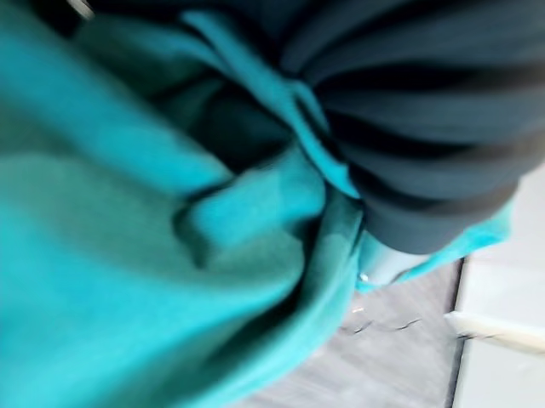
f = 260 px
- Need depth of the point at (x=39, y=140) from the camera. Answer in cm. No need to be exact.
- 7 centimeters
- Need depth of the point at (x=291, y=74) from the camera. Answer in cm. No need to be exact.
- 8 centimeters
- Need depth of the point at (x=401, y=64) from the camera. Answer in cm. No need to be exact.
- 6 centimeters
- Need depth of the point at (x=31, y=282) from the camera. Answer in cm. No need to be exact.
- 6 centimeters
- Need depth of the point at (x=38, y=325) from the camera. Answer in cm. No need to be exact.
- 7 centimeters
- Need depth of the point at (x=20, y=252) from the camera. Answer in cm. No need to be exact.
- 6 centimeters
